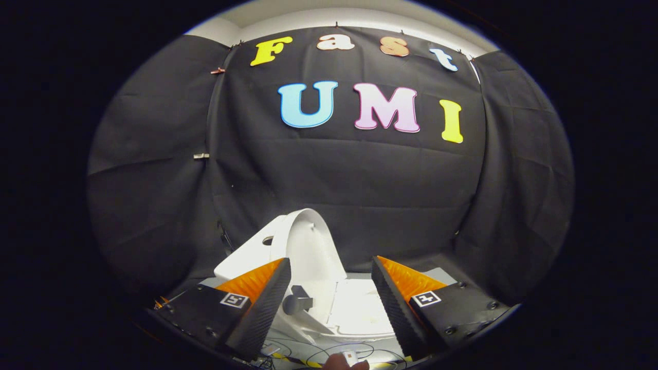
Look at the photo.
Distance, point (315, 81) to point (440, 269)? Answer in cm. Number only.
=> 195.1
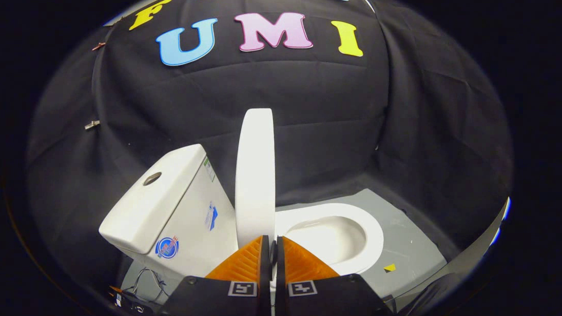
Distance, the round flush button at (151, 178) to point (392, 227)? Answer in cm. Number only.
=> 143.8
